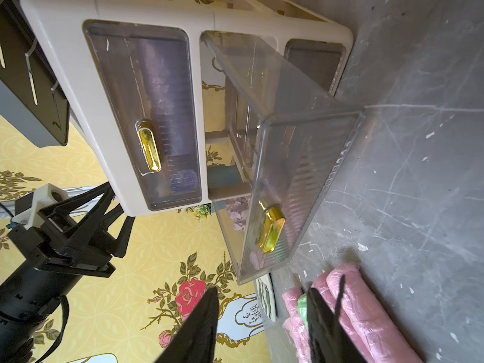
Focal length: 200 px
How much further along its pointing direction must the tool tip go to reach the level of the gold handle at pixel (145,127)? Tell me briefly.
0.128 meters forward.

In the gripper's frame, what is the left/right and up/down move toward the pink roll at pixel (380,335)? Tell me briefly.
Move the gripper 0.119 meters right and 0.124 meters down.

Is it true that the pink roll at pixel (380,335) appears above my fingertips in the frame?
No.

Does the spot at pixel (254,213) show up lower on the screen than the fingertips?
No.

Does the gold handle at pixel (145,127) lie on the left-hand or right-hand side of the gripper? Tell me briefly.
Left, I think.

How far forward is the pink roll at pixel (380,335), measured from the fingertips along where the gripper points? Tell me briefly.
0.053 meters more.

